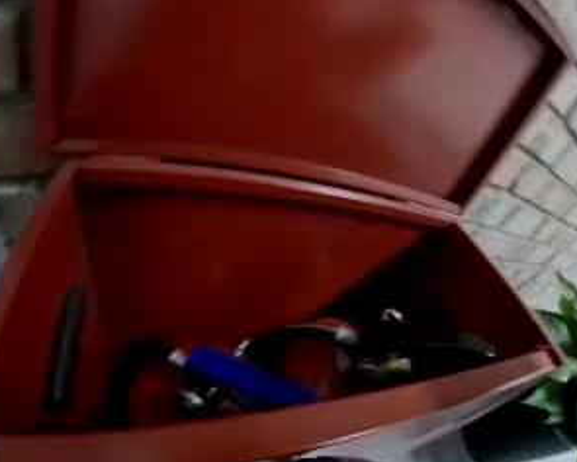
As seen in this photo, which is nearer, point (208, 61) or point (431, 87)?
point (208, 61)

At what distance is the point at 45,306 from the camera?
13.5 cm

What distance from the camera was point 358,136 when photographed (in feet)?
0.752

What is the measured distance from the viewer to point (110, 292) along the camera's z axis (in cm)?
24.1

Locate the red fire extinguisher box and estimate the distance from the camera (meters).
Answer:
(218, 265), 0.259 meters

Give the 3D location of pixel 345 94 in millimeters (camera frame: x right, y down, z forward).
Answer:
(38, -97, 209)

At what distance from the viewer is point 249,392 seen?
0.179m

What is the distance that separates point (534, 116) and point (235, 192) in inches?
10.85

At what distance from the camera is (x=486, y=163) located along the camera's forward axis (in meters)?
0.261

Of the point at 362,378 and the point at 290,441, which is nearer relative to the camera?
the point at 290,441

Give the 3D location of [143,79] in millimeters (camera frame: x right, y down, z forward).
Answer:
(-87, -96, 174)

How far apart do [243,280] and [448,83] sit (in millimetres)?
244

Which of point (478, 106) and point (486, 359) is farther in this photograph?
point (478, 106)

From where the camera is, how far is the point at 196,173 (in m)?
0.196

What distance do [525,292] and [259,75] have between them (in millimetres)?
884

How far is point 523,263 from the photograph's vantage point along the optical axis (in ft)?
1.769

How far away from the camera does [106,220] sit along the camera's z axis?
20.5 cm

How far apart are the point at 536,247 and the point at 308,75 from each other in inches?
23.79
